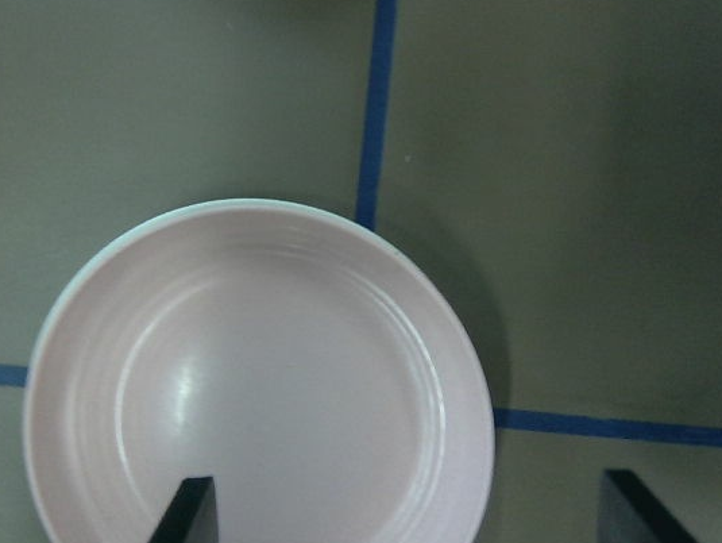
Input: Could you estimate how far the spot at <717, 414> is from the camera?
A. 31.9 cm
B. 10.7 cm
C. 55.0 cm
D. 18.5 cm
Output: A
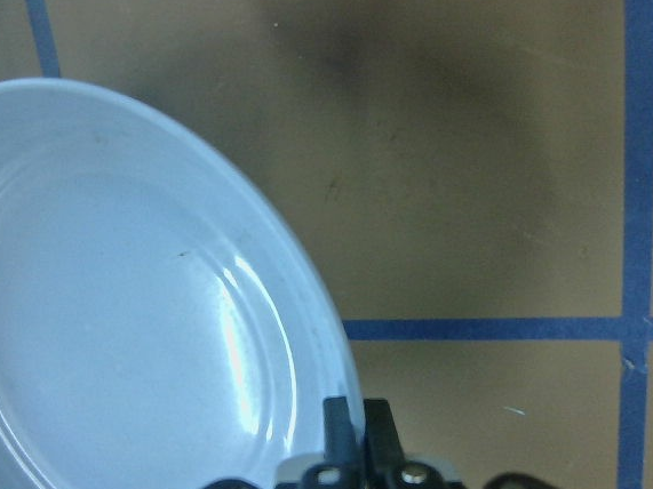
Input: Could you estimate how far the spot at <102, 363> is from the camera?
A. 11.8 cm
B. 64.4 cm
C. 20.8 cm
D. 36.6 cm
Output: C
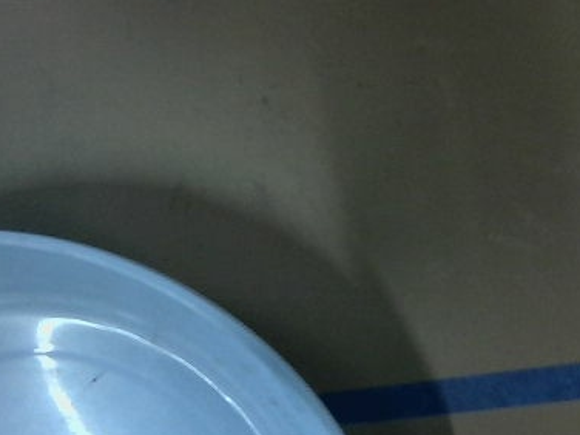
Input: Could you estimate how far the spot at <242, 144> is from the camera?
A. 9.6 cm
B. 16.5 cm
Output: B
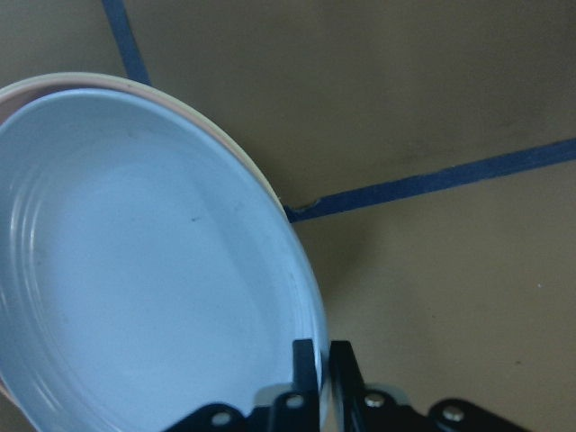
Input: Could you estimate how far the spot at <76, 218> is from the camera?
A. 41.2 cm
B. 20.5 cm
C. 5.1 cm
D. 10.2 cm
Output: B
